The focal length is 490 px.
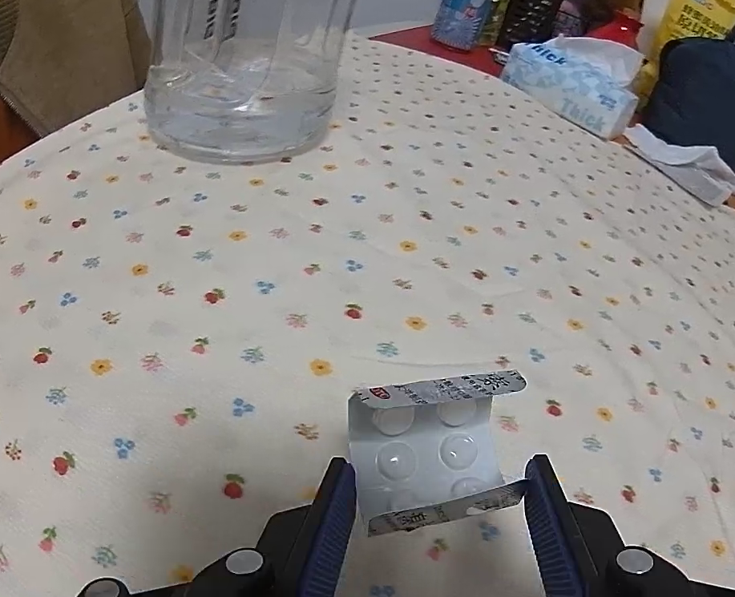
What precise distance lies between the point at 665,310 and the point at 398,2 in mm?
908

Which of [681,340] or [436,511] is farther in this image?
[681,340]

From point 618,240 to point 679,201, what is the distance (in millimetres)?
177

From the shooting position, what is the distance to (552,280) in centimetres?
24.7

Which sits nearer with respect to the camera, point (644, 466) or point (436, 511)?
point (436, 511)

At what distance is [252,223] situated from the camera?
0.750 feet

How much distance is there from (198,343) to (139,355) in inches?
0.90

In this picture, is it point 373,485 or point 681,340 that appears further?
point 681,340

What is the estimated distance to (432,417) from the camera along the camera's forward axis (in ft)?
0.432

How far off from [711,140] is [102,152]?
25.81 inches

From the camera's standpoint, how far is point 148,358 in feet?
0.536

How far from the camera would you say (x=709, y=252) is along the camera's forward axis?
343 millimetres

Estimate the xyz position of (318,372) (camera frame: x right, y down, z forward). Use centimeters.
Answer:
(-1.8, 2.6, 17.5)

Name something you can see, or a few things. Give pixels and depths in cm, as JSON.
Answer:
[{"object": "silver pill blister pack", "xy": [429, 451], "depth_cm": 12.8}, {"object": "flowered tablecloth", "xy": [196, 313], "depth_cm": 18.2}]

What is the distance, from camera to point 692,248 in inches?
13.21

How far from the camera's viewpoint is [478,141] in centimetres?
35.9

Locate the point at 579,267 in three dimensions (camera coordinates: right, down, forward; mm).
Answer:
(121, -20, 265)

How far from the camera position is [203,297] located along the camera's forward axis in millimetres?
189
